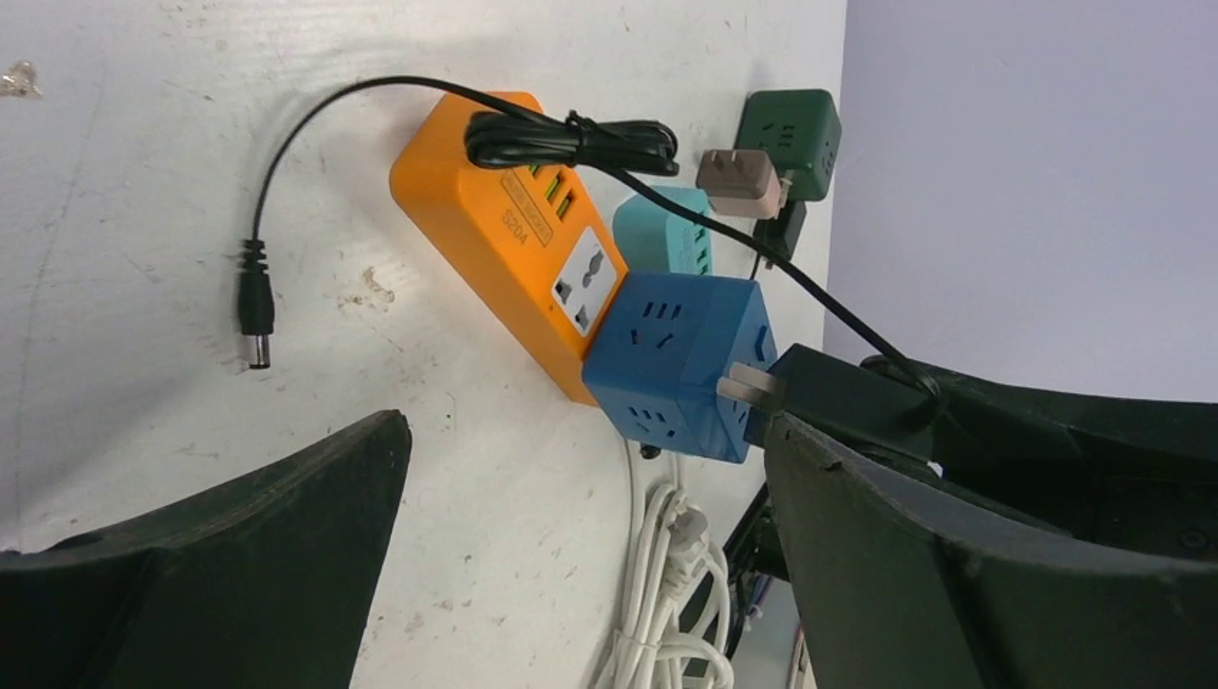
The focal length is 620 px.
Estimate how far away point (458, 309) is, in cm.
23.8
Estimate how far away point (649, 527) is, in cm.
39.2
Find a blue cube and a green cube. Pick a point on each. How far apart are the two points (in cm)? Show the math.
Blue cube: at (687, 322), depth ≈ 25.0 cm
Green cube: at (789, 121), depth ≈ 41.0 cm
Gap across the image ≈ 16.6 cm
Depth gap = 41.0 - 25.0 = 16.0 cm
Distance = √(gap across the image² + depth gap²) = √(16.6² + 16.0²) = 23.1 cm
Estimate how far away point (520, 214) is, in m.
0.21
